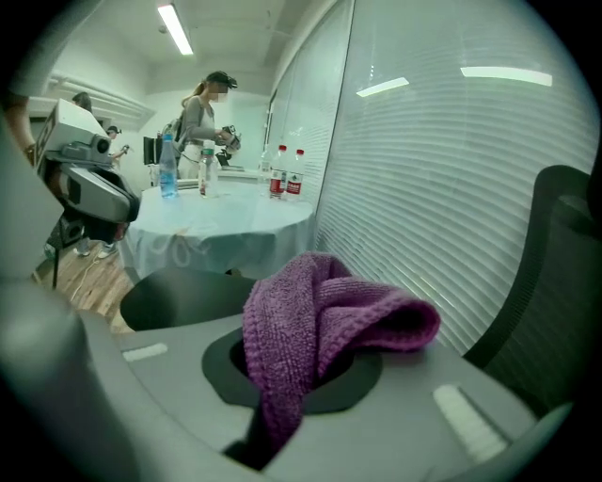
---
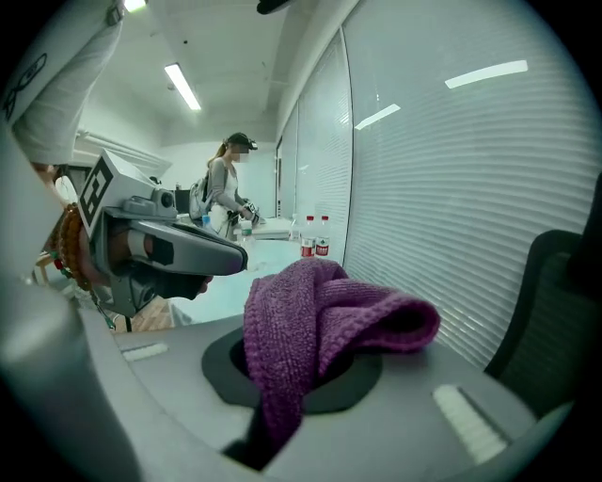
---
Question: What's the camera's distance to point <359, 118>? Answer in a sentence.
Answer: As far as I can tell, point <359, 118> is 58.8 cm from the camera.

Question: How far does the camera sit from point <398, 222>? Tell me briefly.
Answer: The photo places point <398, 222> at a depth of 47.6 cm.

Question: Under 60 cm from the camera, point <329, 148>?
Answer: No

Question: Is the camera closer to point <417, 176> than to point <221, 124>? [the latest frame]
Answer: Yes

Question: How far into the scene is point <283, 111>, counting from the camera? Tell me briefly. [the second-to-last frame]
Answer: The photo places point <283, 111> at a depth of 146.3 cm.

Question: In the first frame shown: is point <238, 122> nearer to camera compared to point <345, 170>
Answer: No

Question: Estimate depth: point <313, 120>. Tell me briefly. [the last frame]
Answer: Along the camera's viewing axis, point <313, 120> is 111.4 cm out.

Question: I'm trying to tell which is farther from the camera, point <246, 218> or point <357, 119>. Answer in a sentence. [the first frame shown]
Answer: Of the pair point <246, 218> and point <357, 119>, the one farther out is point <357, 119>.

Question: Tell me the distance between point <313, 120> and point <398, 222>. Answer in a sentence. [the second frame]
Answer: The direct distance between point <313, 120> and point <398, 222> works out to 123.4 cm.

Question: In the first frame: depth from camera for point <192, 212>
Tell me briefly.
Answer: Measured from the camera, point <192, 212> is 33.1 cm away.

